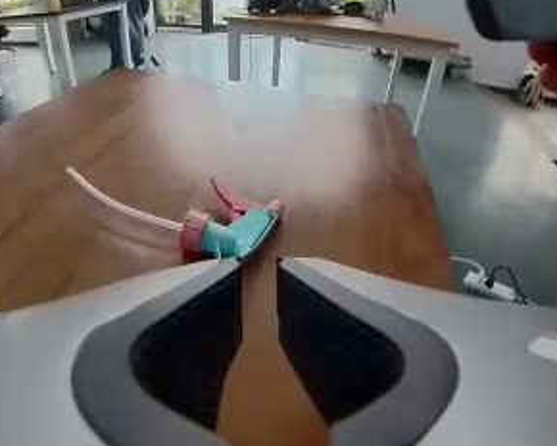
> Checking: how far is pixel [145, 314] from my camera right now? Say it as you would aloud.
eight centimetres
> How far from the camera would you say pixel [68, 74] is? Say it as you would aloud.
one hundred fifty-three centimetres
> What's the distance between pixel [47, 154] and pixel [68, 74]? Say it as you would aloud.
one hundred ninety-two centimetres
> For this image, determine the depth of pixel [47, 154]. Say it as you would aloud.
twenty-nine centimetres
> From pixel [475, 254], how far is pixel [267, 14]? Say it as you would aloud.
one hundred fifty centimetres
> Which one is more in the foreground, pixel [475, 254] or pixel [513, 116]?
pixel [475, 254]
